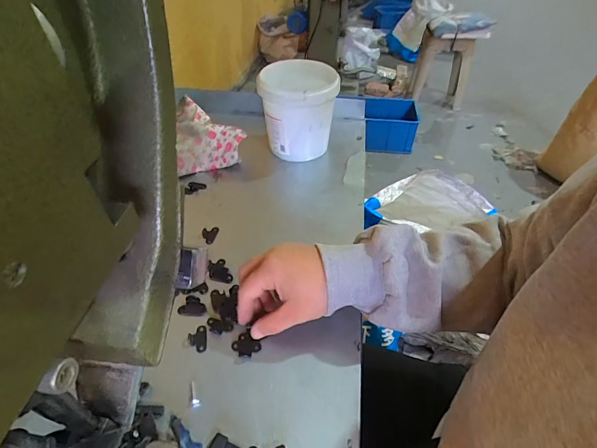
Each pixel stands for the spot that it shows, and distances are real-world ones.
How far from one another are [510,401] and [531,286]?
0.084m

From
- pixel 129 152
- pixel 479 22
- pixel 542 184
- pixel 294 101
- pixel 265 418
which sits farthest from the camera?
pixel 479 22

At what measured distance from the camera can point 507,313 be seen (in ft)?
0.923

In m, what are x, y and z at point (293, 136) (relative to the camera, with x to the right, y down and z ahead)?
(-0.008, -0.136, 0.540)

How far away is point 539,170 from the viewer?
183.7 centimetres

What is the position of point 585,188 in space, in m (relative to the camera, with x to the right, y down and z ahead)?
(0.206, -0.025, 0.248)

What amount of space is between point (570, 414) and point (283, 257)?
0.740ft

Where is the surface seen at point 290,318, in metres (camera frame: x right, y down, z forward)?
(-0.008, 0.089, 0.325)

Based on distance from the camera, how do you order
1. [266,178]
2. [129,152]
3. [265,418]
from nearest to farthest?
[129,152]
[265,418]
[266,178]

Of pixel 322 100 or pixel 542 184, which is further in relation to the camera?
pixel 542 184

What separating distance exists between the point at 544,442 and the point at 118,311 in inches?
9.56

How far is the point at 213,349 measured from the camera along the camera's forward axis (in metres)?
0.344

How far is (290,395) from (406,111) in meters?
2.246

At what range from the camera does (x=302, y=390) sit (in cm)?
32.0

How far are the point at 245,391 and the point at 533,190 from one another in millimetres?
1971

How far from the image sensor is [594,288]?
20.6cm

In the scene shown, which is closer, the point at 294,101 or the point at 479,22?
the point at 294,101

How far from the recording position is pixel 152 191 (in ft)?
0.512

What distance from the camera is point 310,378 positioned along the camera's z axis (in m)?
0.327

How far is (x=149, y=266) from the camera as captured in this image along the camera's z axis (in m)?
0.162

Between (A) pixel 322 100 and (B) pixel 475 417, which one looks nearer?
(B) pixel 475 417

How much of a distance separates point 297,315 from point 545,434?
19.4 centimetres

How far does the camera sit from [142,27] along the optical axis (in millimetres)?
140
